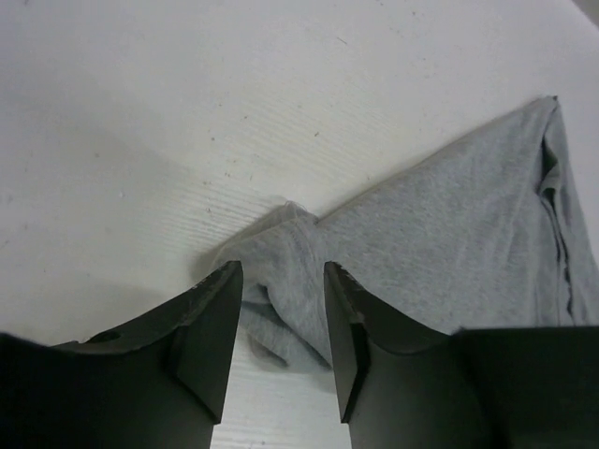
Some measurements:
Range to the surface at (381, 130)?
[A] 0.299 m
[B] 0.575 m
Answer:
A
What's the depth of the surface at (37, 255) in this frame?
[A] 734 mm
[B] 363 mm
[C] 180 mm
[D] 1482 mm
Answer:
C
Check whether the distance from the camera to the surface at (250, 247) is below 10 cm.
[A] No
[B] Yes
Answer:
A
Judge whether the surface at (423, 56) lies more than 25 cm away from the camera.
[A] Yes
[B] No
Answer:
A
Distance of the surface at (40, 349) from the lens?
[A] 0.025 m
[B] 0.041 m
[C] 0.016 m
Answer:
B
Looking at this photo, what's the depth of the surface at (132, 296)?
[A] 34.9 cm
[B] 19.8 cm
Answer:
B
